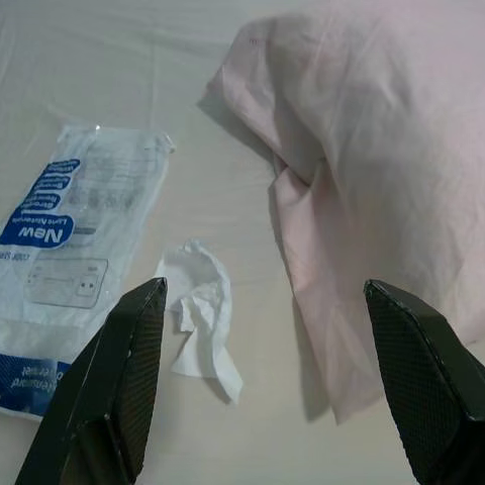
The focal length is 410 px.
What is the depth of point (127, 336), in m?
0.082
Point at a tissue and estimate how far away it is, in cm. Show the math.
Pixel: (201, 318)
Edges: (187, 243), (210, 381)
Apparent size = √((210 - 187)² + (381 - 243)²) = 140 px
True size ≈ 11.9 cm
Depth = focal length · true size / apparent size = 410 · 11.9 / 140 = 34.9 cm
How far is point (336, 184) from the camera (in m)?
0.361
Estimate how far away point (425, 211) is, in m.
0.277
